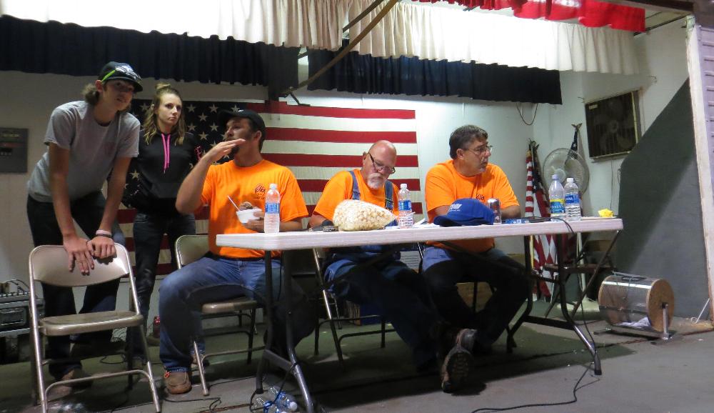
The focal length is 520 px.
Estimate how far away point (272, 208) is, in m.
2.20
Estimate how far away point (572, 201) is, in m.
2.68
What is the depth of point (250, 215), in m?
2.36
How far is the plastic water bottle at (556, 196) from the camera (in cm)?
276.4
